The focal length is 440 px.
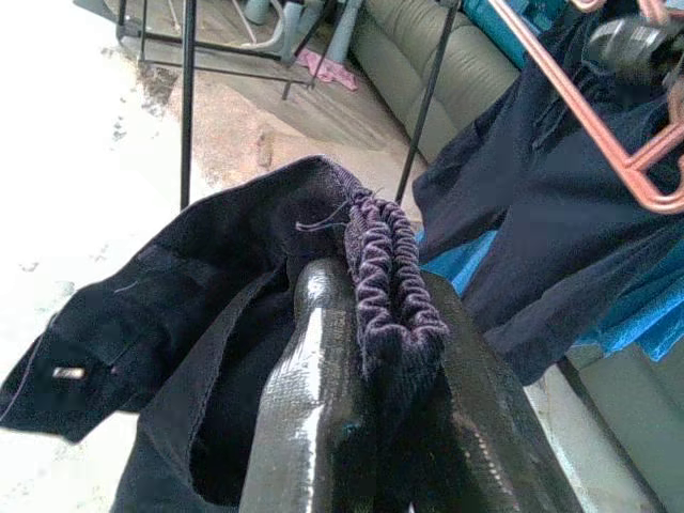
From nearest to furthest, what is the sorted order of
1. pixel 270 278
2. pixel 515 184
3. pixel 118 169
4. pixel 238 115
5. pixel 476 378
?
pixel 476 378 < pixel 270 278 < pixel 515 184 < pixel 118 169 < pixel 238 115

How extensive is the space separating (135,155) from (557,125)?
2.784 feet

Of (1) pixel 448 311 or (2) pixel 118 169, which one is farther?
(2) pixel 118 169

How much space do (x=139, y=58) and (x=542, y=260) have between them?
1137mm

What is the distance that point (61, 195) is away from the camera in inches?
32.78

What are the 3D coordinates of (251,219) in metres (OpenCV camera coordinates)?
(-0.029, -0.011, 0.134)

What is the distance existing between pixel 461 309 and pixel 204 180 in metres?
0.993

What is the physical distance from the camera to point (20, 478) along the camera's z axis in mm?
554

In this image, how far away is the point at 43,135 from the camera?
0.893 meters

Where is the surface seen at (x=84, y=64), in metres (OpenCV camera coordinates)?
(-0.634, -0.467, 1.058)

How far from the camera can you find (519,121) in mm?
517

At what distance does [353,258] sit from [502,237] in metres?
0.524

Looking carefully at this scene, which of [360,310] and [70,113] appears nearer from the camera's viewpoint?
[360,310]

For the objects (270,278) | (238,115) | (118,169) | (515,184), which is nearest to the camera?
(270,278)

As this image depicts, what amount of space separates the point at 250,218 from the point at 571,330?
1.534 ft

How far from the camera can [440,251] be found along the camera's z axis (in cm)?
64.0

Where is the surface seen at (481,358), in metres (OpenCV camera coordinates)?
(0.020, 0.015, 0.065)

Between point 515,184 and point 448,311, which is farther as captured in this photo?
point 515,184

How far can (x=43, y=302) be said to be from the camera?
27.63 inches

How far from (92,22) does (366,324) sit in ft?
4.713

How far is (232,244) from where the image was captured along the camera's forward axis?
0.142m

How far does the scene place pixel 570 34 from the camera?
439 mm

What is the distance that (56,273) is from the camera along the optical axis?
0.740m
